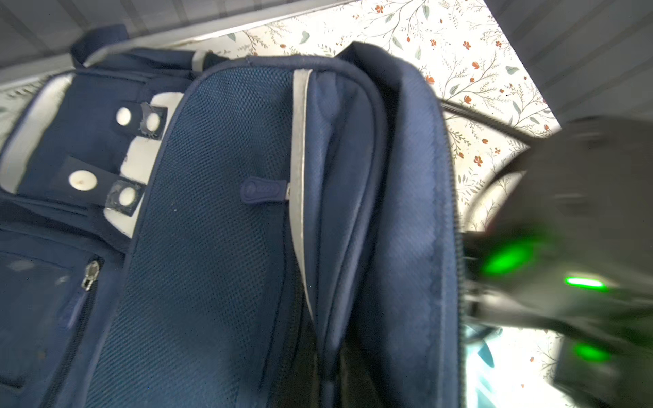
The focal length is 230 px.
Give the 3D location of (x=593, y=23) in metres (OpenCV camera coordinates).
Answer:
(0.458, -0.291, 0.393)

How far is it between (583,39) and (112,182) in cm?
73.0

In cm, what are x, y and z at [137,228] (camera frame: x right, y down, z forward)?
(-10.9, 1.3, 13.2)

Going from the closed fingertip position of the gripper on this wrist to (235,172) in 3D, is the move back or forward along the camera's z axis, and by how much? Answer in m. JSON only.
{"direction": "forward", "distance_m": 0.032}

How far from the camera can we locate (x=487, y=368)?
311mm

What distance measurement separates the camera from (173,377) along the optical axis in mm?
109

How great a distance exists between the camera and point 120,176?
0.687ft

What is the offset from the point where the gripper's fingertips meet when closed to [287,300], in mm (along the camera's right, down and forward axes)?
(-17, -11, 8)

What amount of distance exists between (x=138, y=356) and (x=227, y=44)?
358 mm

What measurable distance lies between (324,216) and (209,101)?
108mm

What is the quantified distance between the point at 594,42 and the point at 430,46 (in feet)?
0.939

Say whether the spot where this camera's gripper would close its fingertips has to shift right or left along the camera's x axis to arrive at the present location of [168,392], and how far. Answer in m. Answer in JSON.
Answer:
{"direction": "left", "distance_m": 0.074}

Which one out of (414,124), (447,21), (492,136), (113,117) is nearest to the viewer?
(414,124)

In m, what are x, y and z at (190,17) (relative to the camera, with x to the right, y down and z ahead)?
(-0.198, -0.254, 0.333)

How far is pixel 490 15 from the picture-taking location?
0.451m

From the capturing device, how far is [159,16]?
1.034ft

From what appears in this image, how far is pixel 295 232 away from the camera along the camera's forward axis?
0.088 metres

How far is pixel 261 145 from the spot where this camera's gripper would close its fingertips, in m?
0.092

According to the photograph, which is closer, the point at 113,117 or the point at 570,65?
the point at 113,117

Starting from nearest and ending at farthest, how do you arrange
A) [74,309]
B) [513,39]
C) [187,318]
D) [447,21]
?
[187,318] → [74,309] → [447,21] → [513,39]

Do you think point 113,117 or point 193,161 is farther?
point 113,117

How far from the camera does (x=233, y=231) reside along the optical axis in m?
0.120

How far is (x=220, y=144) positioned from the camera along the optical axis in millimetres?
132

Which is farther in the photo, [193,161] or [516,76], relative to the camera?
[516,76]

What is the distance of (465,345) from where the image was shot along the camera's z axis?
0.191 ft

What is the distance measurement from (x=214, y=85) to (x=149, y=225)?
0.086 meters

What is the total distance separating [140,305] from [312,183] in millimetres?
116
